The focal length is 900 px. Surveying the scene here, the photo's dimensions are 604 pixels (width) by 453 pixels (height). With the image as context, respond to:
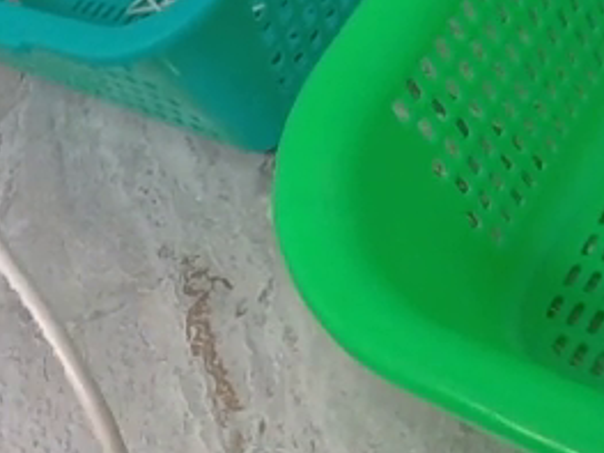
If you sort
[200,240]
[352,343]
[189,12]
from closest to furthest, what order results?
[352,343]
[189,12]
[200,240]

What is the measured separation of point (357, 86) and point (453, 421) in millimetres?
107

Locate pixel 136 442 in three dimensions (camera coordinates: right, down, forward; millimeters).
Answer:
(-57, 74, 307)

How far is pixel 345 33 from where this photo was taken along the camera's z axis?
0.761ft

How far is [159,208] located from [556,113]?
6.39 inches

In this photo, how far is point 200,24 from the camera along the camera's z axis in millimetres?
254

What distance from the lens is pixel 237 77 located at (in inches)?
11.80

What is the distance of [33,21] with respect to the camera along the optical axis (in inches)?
11.05

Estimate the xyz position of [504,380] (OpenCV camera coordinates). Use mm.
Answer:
(37, 28, 167)

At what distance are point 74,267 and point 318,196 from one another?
0.184 m

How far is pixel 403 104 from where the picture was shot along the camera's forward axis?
0.232 m

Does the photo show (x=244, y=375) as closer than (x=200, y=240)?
Yes

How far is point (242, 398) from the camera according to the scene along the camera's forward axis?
300mm

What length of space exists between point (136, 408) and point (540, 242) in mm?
148

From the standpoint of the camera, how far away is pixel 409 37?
0.757 ft

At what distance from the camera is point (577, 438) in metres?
0.156

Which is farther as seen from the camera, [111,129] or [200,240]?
[111,129]

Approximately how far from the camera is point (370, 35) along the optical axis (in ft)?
0.754

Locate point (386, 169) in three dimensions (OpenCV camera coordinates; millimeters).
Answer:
(21, -15, 228)

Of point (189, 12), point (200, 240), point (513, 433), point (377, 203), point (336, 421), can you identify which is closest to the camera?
point (513, 433)

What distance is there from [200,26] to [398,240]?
0.281 ft

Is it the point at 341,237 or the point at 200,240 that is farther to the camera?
the point at 200,240

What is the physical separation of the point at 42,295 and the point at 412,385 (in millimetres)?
223
